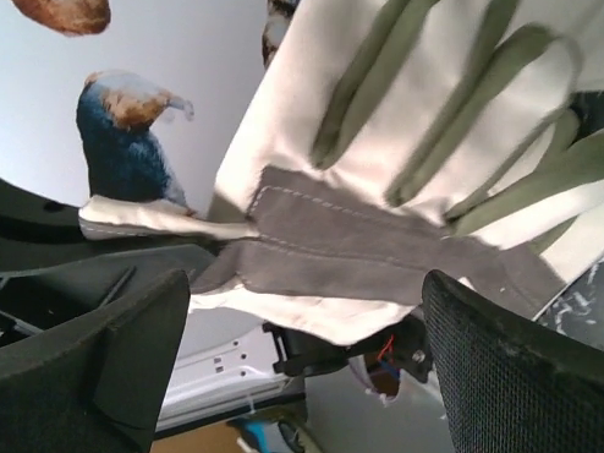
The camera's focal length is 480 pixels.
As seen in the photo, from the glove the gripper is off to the left.
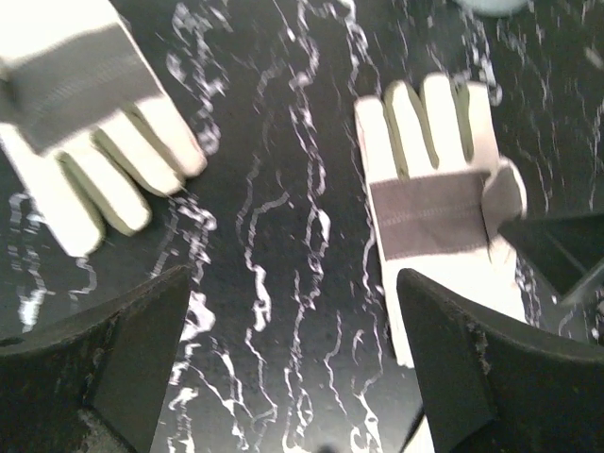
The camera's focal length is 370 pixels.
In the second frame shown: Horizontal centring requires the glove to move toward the left.
